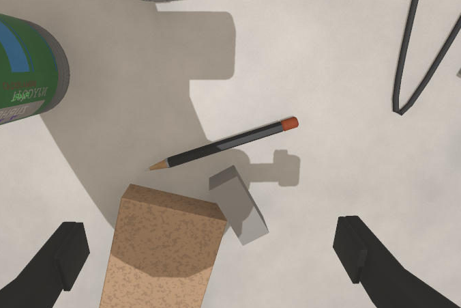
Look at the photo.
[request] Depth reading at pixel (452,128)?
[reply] About 19.8 cm.
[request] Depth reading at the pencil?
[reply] About 18.9 cm.
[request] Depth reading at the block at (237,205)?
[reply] About 18.4 cm.
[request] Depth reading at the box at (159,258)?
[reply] About 19.0 cm.
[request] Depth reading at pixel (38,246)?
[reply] About 21.2 cm.
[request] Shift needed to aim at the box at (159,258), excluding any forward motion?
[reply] 3.5 cm left and 6.8 cm down should do it.
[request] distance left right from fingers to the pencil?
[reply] Maybe 1.1 cm right.
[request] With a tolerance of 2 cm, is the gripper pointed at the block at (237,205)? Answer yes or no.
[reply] No.
